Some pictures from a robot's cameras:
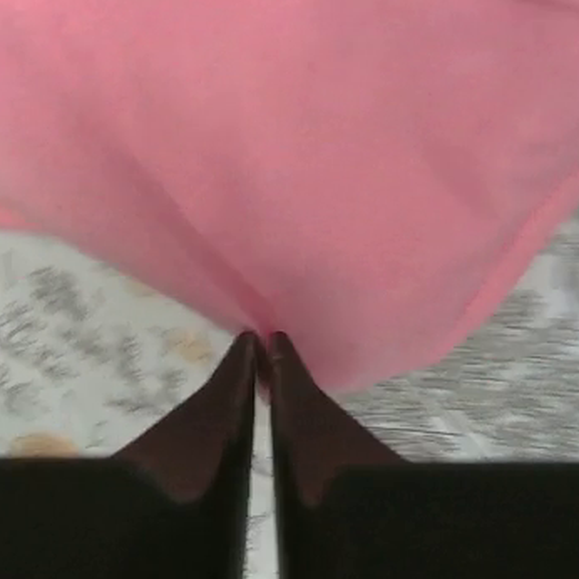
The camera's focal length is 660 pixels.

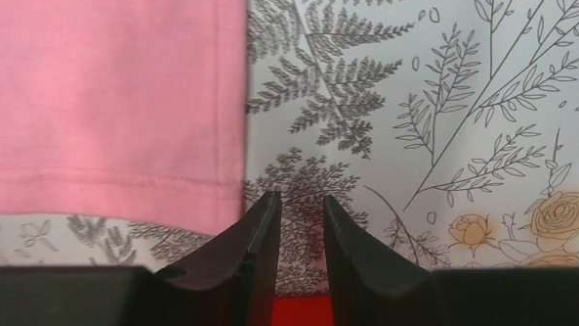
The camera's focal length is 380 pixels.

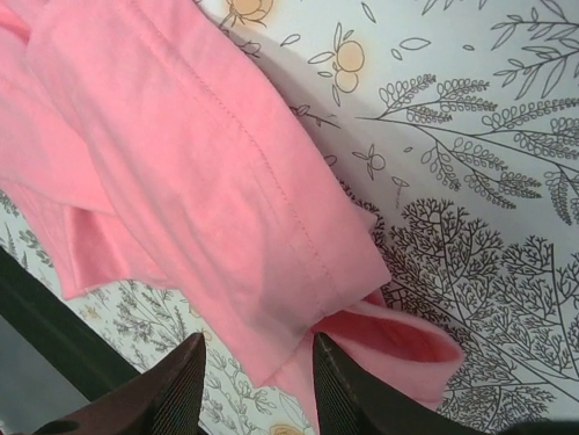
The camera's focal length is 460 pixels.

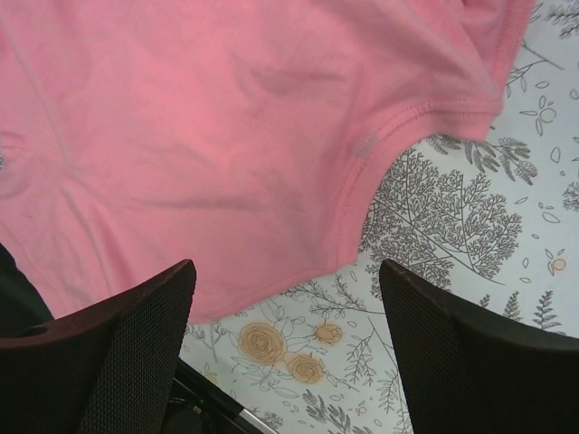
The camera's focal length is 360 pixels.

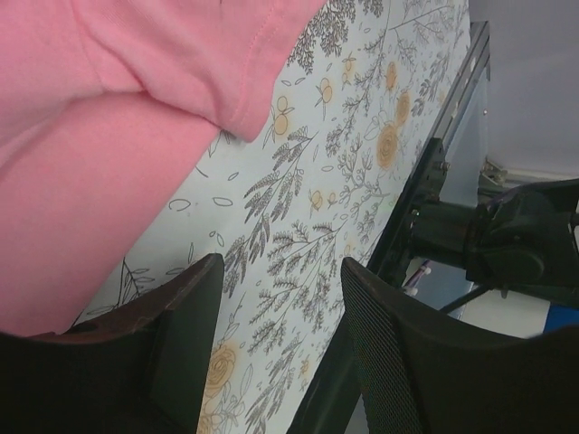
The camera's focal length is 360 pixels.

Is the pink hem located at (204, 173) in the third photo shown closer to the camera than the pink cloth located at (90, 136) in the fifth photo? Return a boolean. False
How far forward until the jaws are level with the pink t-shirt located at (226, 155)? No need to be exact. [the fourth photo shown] 11 cm.
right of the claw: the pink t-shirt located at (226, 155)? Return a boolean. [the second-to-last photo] False
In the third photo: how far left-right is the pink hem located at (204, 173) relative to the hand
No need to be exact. Left 2 cm.
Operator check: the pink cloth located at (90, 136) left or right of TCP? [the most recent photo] Left.
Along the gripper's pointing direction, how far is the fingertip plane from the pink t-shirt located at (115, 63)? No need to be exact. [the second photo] 3 cm.
